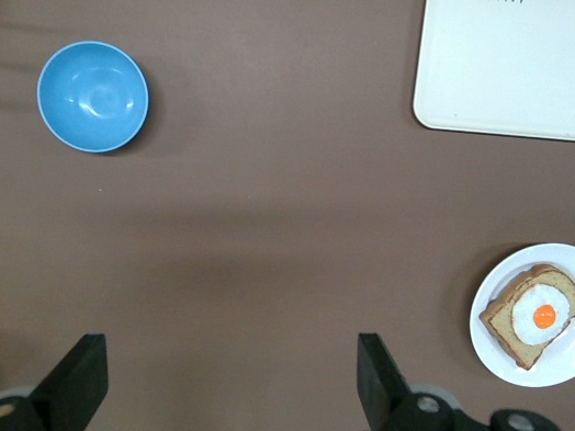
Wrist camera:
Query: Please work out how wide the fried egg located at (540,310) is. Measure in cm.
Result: Around 9.0 centimetres.
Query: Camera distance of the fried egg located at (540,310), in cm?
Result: Around 61.1 centimetres.
